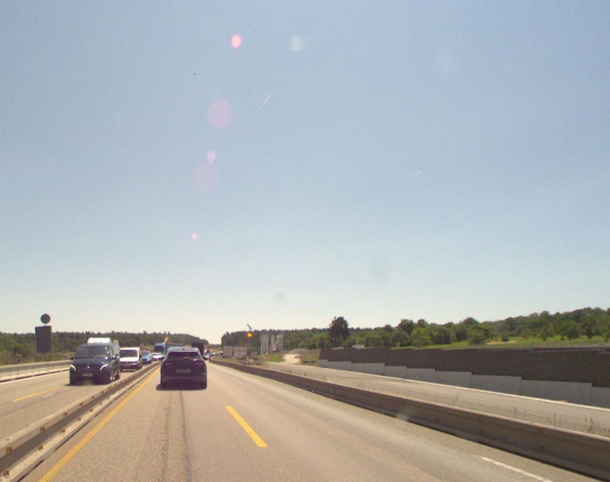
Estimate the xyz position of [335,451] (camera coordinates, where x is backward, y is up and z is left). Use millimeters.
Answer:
(-7723, -3051, -440)

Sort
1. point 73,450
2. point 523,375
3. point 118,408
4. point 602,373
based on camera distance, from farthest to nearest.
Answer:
point 523,375 > point 602,373 > point 118,408 > point 73,450

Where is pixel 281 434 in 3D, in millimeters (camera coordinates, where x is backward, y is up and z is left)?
(-9279, -3408, 406)

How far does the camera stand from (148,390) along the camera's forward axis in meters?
18.2

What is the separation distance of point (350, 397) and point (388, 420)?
4.25 m

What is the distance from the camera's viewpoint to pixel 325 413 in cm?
1248

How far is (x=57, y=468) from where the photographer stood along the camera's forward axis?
5793 mm

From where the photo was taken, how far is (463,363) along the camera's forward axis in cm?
7634

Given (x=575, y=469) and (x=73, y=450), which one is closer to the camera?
(x=73, y=450)

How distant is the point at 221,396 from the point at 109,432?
7950 mm

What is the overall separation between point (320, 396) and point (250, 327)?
23.4 metres

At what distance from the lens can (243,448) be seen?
7577 millimetres

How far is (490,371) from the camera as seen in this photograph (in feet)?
230

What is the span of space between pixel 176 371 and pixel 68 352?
1271 inches

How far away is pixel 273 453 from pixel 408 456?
1.90m

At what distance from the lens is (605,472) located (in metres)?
7.12

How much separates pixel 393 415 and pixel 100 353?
17081mm

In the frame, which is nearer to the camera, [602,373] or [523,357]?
[602,373]

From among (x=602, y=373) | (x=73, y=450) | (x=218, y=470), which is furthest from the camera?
(x=602, y=373)

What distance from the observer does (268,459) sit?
6.89 metres

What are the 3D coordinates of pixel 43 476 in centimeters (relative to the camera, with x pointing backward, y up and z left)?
(-543, -273, 309)

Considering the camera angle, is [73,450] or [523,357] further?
[523,357]

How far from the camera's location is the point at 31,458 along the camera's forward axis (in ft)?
18.9
